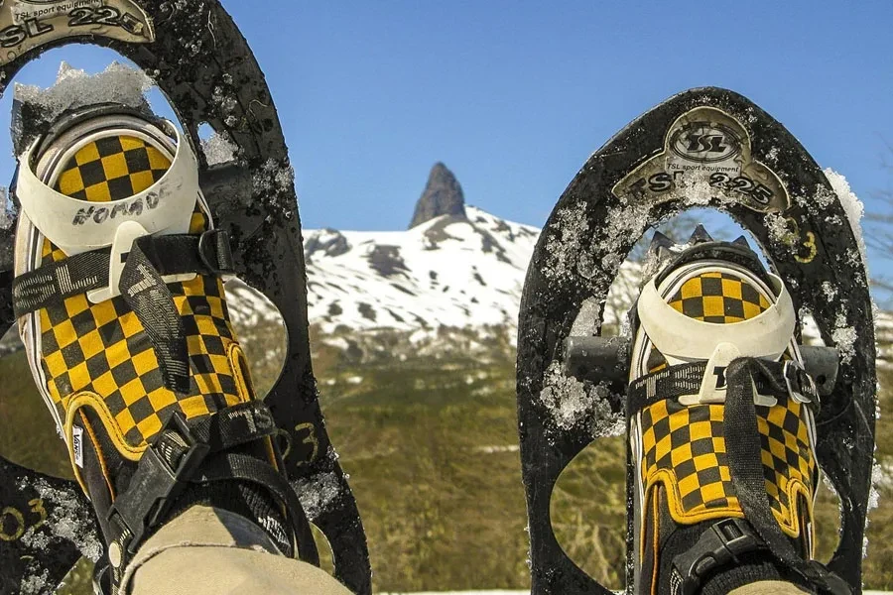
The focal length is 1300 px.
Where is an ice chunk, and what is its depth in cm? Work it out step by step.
Position in the image: (87, 89)
Edge pixels: (15, 97), (152, 82)
Span in pixels = sqrt((152 - 15)**2 + (97 - 82)**2) = 138 px
Physical span ~ 7.8 cm
Depth = focal length * physical span / span in pixels = 1300 * 7.8 / 138 = 73.5 cm
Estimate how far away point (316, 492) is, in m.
0.804
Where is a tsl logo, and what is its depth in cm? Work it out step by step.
Position in the image: (704, 143)
Edge pixels: (670, 141), (740, 144)
Span in pixels = sqrt((740 - 670)**2 + (144 - 141)**2) = 70 px
Physical span ~ 4.5 cm
Depth = focal length * physical span / span in pixels = 1300 * 4.5 / 70 = 83.6 cm
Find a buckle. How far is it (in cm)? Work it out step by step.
Position in the image: (153, 487)
Edge pixels: (109, 560), (185, 417)
Span in pixels = sqrt((185 - 109)**2 + (560 - 417)**2) = 162 px
Physical span ~ 7.8 cm
Depth = focal length * physical span / span in pixels = 1300 * 7.8 / 162 = 62.6 cm
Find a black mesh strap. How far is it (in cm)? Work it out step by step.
Position in the image: (96, 269)
Edge pixels: (13, 293), (227, 245)
Span in pixels = sqrt((227 - 13)**2 + (293 - 245)**2) = 219 px
Physical span ~ 11.9 cm
Depth = focal length * physical span / span in pixels = 1300 * 11.9 / 219 = 70.6 cm
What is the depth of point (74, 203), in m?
0.690
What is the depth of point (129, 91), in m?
0.747
